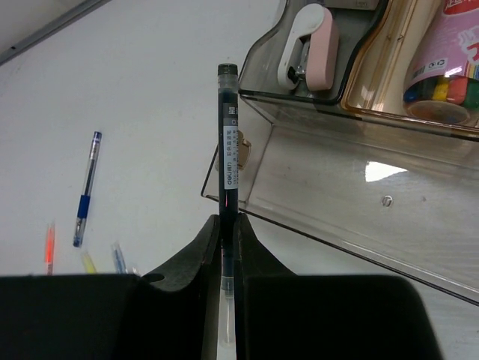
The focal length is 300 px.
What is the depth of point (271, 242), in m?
0.250
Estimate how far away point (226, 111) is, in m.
0.136
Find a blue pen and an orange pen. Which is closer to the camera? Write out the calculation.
Blue pen: at (84, 205), depth ≈ 37.1 cm
Orange pen: at (50, 232), depth ≈ 41.1 cm
Comparison: 37.1 < 41.1
Closer: blue pen
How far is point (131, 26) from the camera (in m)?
0.398
